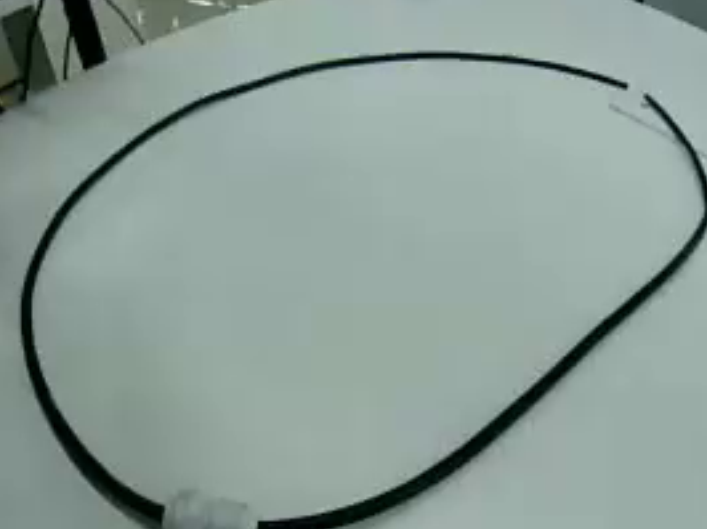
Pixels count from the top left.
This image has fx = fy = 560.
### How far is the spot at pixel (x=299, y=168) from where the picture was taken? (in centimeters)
It's 36.0 centimeters away.

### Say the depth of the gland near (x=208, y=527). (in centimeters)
Maybe 17.5 centimeters.

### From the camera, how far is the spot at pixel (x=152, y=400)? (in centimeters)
About 22.5 centimeters from the camera.

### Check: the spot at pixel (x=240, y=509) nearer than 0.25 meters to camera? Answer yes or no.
yes

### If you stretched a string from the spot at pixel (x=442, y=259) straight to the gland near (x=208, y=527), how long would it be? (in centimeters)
roughly 17.9 centimeters

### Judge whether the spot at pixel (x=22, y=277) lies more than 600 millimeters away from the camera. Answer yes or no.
no

